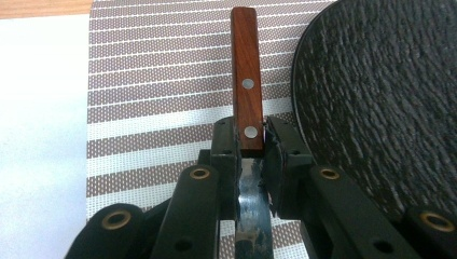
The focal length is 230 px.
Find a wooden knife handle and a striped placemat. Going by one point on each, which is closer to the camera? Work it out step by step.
Wooden knife handle: at (248, 114), depth ≈ 9.8 cm
Striped placemat: at (158, 97), depth ≈ 15.8 cm
Depths: 9.8 < 15.8
Answer: wooden knife handle
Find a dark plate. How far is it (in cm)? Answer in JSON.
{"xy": [375, 68], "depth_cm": 16.6}
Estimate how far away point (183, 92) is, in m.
0.161
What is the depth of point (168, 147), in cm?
14.5
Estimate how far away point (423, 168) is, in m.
0.142
